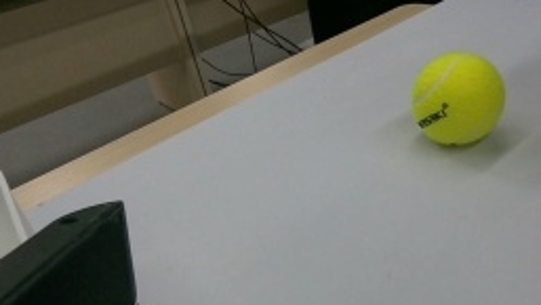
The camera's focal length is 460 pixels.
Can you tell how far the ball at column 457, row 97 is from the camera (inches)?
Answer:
Looks like 12.2in.
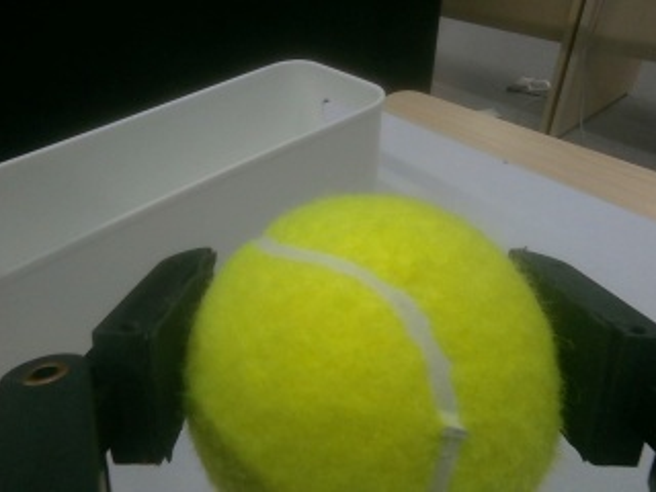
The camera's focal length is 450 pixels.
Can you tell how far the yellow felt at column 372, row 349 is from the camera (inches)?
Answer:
Looks like 2.0in.
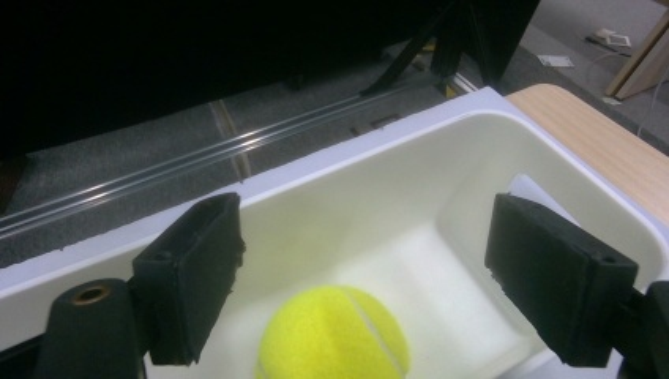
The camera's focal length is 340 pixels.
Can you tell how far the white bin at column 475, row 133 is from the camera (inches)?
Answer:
Looks like 6.9in.
